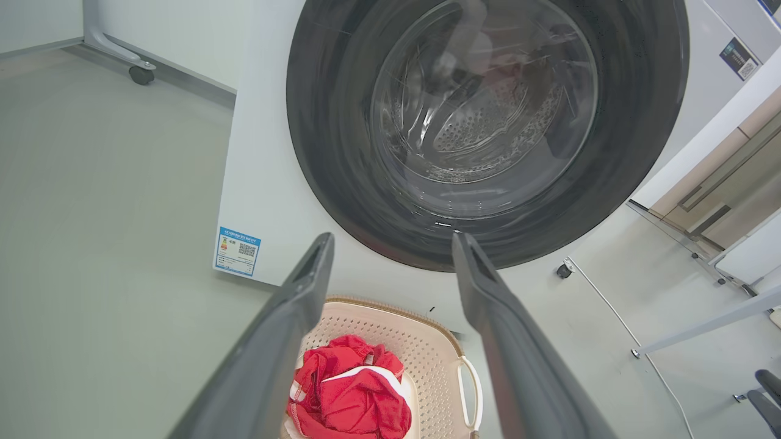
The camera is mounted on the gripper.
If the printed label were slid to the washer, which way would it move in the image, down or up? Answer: Up.
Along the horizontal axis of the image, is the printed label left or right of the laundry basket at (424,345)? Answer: Left.
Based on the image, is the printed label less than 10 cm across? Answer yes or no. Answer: Yes.
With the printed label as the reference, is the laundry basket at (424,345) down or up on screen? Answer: Down.
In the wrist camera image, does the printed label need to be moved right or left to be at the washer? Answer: Right.
